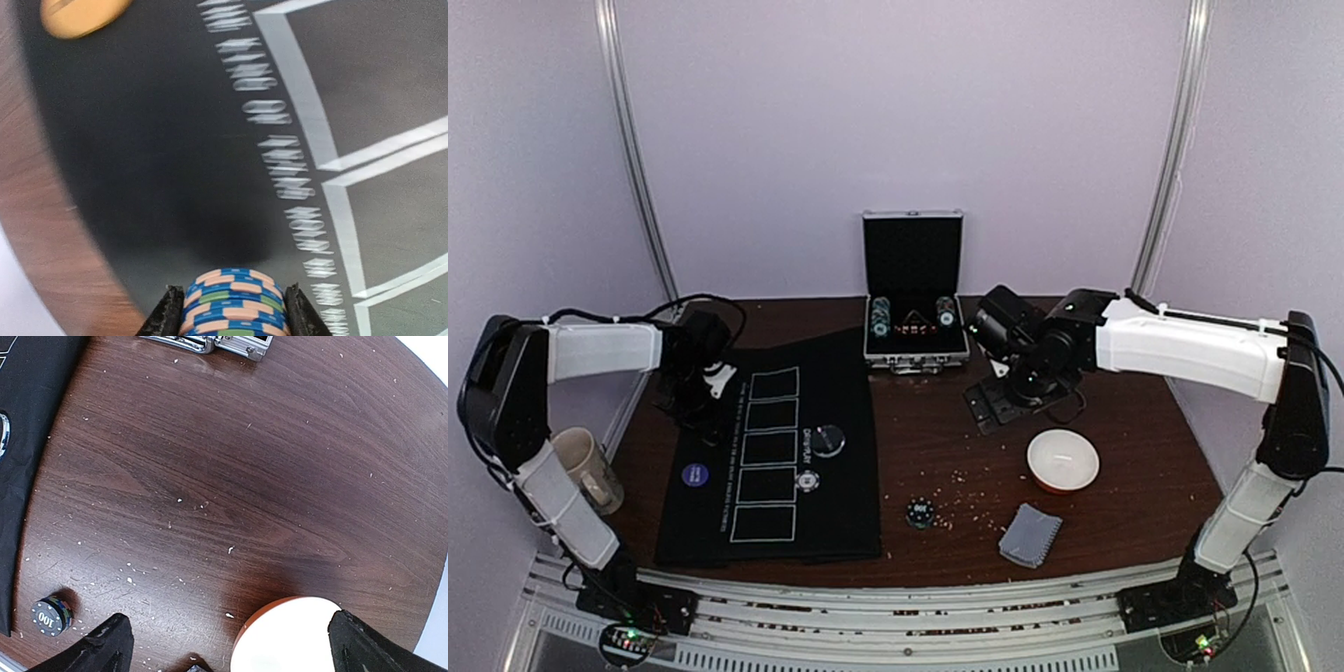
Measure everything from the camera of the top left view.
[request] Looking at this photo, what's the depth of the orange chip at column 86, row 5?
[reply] 9.6cm
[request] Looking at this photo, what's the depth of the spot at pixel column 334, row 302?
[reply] 11.5cm
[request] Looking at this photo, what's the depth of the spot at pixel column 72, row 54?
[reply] 10.5cm
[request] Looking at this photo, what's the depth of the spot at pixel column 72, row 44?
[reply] 10.3cm
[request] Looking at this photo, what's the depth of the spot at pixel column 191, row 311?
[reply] 7.2cm
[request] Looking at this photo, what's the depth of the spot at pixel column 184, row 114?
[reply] 10.4cm
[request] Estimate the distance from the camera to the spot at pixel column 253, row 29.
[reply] 9.0cm
